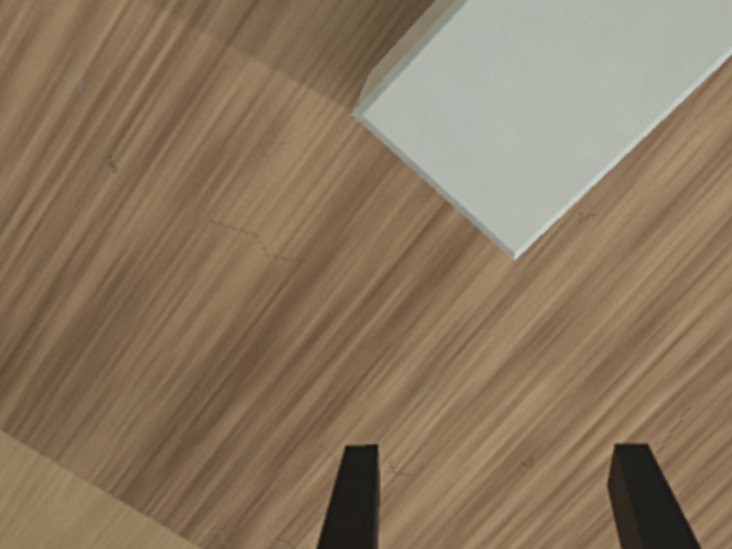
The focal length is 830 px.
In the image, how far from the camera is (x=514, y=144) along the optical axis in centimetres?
11.7

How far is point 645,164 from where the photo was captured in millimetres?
156

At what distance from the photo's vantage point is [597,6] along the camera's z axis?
0.108 m

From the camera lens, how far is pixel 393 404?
18.1 centimetres

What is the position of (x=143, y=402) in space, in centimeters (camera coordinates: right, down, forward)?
(-4.8, 2.8, 18.5)

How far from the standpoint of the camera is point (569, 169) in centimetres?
11.7

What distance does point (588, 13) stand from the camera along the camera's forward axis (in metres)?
0.109

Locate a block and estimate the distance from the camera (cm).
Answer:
(551, 54), 11.1 cm

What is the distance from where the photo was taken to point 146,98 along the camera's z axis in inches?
6.24

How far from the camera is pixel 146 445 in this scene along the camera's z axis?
19.0cm
